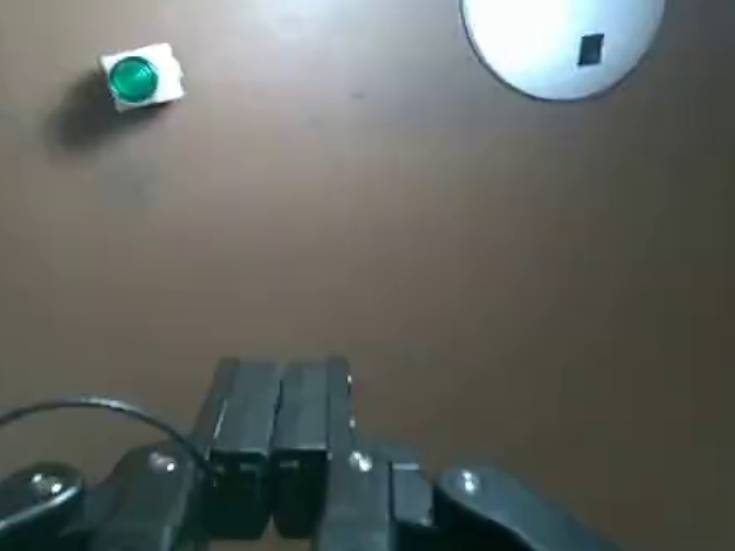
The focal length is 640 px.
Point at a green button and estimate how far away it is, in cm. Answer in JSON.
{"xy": [133, 75], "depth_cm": 31.7}
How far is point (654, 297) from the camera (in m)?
0.480
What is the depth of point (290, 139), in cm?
41.7
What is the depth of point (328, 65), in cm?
41.0
